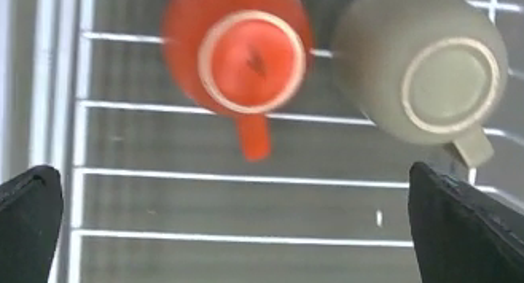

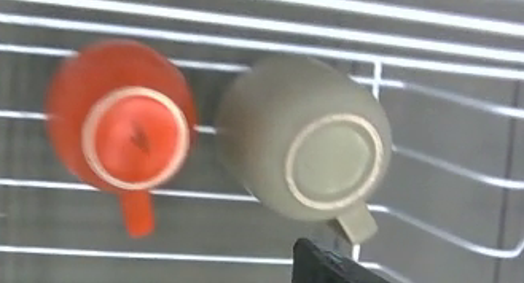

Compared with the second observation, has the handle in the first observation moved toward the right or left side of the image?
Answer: right
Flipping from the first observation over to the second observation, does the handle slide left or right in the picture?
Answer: left
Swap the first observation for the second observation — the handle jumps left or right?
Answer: left
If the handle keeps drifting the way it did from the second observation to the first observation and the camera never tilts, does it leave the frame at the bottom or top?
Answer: top
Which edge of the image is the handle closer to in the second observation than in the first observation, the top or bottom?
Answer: bottom
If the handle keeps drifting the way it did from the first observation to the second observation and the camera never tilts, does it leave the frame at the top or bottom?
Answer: bottom
